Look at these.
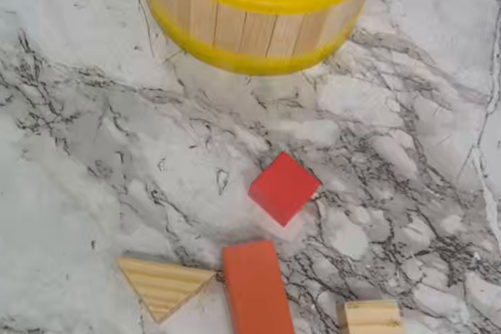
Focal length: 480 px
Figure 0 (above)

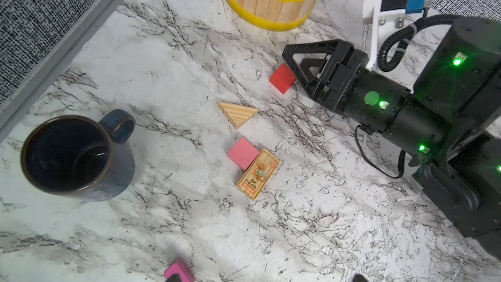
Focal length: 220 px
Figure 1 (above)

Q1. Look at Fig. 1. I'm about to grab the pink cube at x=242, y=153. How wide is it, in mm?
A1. 30 millimetres.

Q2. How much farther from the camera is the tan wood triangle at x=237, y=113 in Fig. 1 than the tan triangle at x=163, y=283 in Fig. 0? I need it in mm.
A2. 45 millimetres.

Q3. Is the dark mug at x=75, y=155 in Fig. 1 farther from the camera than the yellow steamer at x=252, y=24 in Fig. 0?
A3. No.

